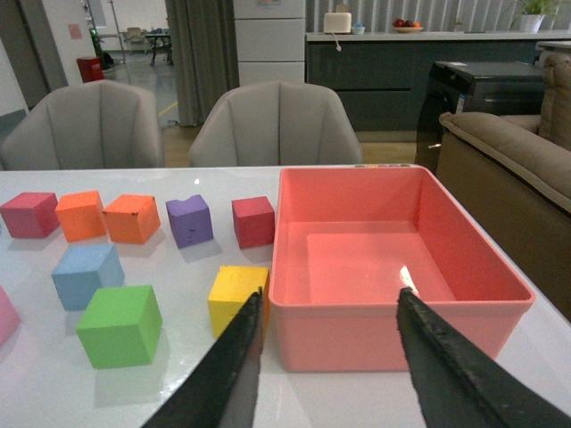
How wide is the green block at pixel column 118, row 330, so I know how far to open the claw? I'd estimate 9.4 centimetres.
Work out whether the green block at pixel column 118, row 330 or the blue block at pixel column 87, row 267 is the more distant one. My answer is the blue block.
I want to know how far the pink bin at pixel column 361, row 232 is from the camera. Roughly 61.8 centimetres.
